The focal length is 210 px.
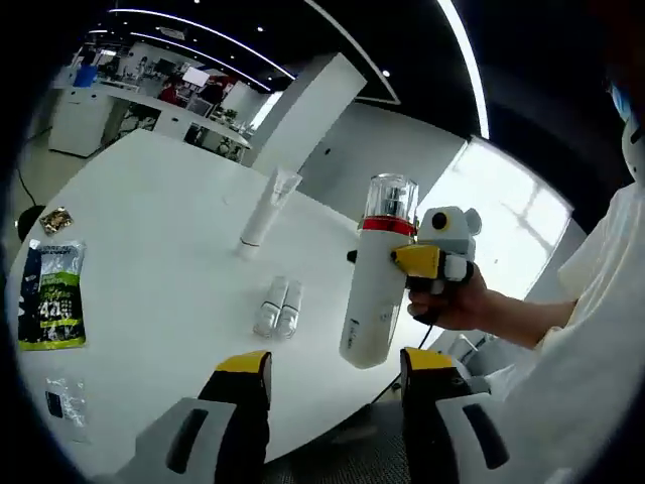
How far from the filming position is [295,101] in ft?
6.924

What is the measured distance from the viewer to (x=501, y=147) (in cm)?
186.3

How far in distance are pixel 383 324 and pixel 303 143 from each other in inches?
116.21

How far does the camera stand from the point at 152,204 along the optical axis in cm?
30.4

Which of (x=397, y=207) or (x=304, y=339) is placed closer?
(x=397, y=207)

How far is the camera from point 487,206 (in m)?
2.020

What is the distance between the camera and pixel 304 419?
193 mm

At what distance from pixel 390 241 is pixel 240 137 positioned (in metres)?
2.891

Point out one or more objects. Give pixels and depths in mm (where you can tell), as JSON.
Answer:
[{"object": "tube", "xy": [264, 212], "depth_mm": 357}, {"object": "table", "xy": [152, 242], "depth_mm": 246}, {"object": "sachet", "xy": [49, 293]}, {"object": "pump bottle", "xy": [376, 284], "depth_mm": 162}]

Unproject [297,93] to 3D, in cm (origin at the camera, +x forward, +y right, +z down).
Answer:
(212.7, -44.7, -206.2)

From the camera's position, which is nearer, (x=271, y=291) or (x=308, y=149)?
(x=271, y=291)

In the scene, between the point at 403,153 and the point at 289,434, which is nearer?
the point at 289,434

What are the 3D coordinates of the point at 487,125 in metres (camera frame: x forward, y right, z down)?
(1.571, 1.723, -1.438)

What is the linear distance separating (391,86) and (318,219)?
9.378ft

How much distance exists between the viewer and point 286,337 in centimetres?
29.3

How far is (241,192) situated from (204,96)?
3.779m

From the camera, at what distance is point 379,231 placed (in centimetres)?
16.5

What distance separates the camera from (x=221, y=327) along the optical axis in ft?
0.768
